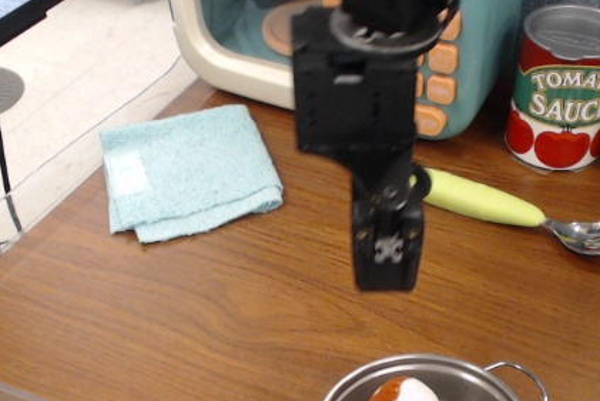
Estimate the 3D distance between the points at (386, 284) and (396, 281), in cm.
0.4
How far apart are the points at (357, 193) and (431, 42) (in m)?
0.109
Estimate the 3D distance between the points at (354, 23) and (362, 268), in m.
0.095
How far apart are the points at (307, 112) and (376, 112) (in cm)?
2.7
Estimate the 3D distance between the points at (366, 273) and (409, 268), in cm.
2.0
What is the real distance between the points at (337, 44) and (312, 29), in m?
0.014
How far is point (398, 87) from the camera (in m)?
0.323
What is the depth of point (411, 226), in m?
0.337
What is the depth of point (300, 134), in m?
0.337
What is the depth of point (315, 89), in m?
0.322
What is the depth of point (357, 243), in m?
0.342
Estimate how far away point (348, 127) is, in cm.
33.5
